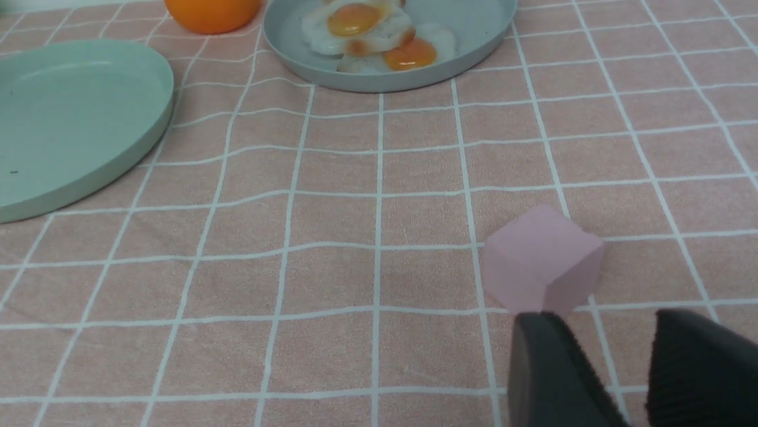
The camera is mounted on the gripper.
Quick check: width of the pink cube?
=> 5.0cm
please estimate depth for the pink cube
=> 25.5cm
